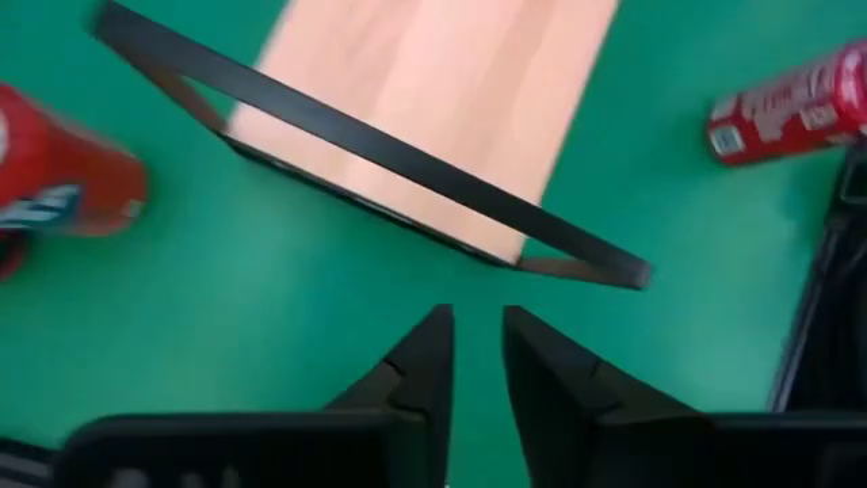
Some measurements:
Query: Which side of the placed can at [73, 182] would I tap, left or right as seen in the image, to move it closer to the red cola can at [795, 115]?
Result: left
Query: A laser rangefinder at the camera fires one pulse that strikes both the red cola can at [795, 115] and the placed can at [73, 182]. Does the reflection off the red cola can at [795, 115] come back earlier?
Result: no
Query: To tow the red cola can at [795, 115] toward the nearer side edge of the picture, do you pull it right?
Result: yes
